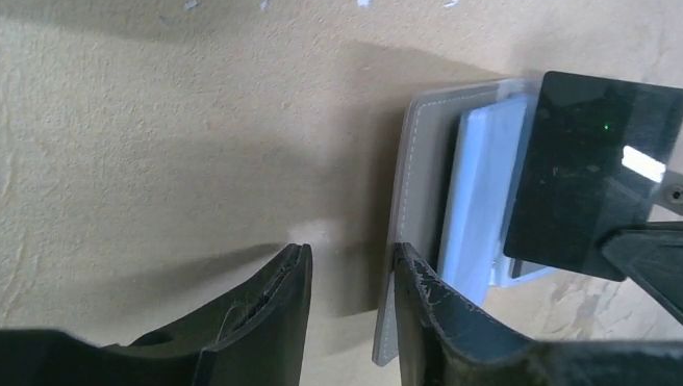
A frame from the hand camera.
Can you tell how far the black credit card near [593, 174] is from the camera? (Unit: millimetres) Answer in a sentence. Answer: From where the picture was taken, the black credit card near [593, 174] is about 174 millimeters away.
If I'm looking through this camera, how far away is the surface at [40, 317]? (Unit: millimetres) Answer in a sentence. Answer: The camera's distance to the surface at [40, 317] comes out to 129 millimeters.
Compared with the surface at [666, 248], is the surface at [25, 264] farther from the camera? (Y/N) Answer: N
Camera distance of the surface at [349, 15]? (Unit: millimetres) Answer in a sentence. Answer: The estimated depth of the surface at [349, 15] from the camera is 140 millimeters.
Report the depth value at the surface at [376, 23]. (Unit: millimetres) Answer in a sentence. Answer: The camera sees the surface at [376, 23] at a depth of 146 millimeters.
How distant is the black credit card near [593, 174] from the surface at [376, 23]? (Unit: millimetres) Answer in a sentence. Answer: The straight-line distance between the surface at [376, 23] and the black credit card near [593, 174] is 107 millimeters.
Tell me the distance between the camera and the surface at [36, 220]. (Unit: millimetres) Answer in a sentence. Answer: The picture puts the surface at [36, 220] at a depth of 120 millimeters.
